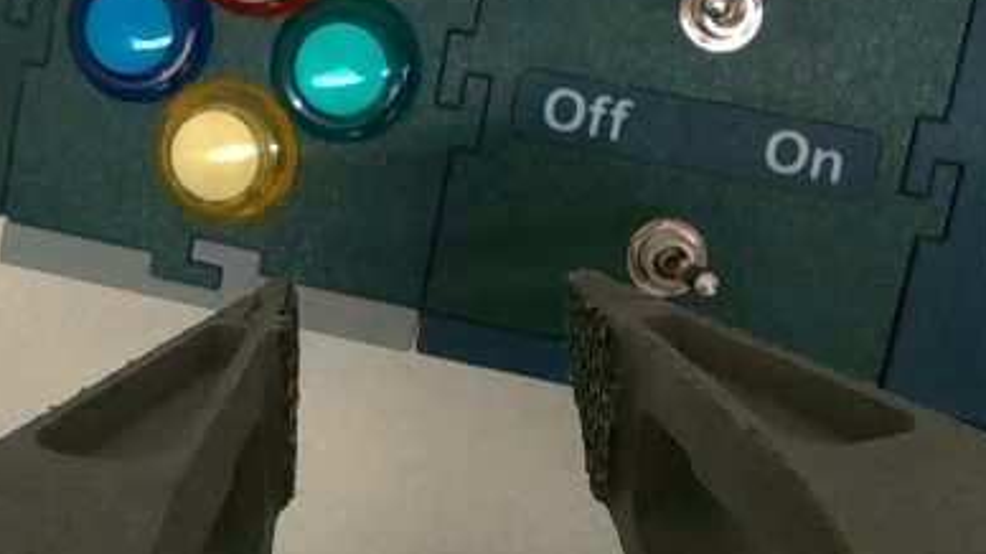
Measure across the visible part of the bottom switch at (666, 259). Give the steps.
Physical span ≈ 1.7 cm
Endpoints: (626, 259), (707, 259)
Span in pixels = 707 − 626 = 81 px
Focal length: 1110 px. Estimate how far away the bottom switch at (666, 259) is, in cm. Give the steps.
Distance = focal length × physical span ÷ span in pixels = 1110 × 1.7 ÷ 81 = 23.3 cm
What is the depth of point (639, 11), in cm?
23.9
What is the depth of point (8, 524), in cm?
7.6
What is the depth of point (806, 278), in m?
0.239
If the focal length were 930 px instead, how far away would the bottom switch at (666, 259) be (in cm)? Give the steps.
Distance = focal length × physical span ÷ span in pixels = 930 × 1.7 ÷ 81 = 19.5 cm
